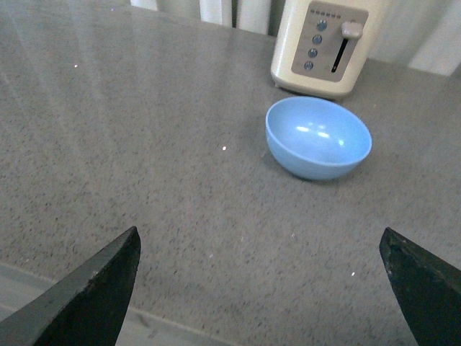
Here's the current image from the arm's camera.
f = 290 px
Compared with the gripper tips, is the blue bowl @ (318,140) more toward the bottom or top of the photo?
top

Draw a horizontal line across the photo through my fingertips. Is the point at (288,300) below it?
yes

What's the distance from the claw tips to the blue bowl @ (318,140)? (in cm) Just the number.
33

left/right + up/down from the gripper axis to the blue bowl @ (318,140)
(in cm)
right: 12 / down: 9

